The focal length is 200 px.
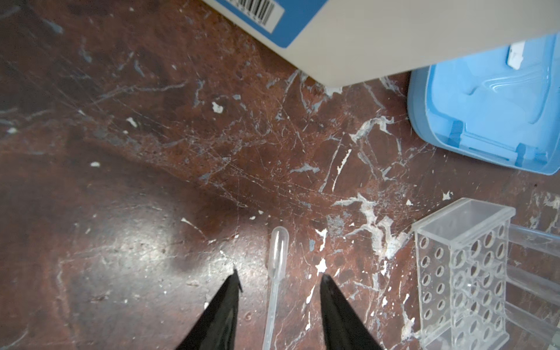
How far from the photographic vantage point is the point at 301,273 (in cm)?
14.5

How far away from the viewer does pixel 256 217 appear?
5.00 inches

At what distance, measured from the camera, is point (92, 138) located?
9.4 centimetres

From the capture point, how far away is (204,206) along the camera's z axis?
0.12 metres

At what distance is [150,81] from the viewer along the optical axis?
0.324 ft

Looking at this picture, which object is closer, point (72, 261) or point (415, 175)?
point (72, 261)

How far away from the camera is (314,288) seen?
150 millimetres

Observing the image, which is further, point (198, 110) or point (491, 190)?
point (491, 190)

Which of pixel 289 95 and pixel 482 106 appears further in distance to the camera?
pixel 482 106

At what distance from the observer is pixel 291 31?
0.09 m

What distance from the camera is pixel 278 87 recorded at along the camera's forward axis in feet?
0.40

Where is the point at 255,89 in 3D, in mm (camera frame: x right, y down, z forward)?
(-14, -47, 116)

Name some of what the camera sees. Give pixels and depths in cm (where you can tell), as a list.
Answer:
- thin clear pipette (277, 257)
- table (136, 145): 10.0 cm

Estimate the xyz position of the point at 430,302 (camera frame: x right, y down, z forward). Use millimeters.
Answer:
(153, 120, 197)

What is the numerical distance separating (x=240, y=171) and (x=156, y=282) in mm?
76

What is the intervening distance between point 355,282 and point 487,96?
198mm

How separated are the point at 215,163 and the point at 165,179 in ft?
0.09
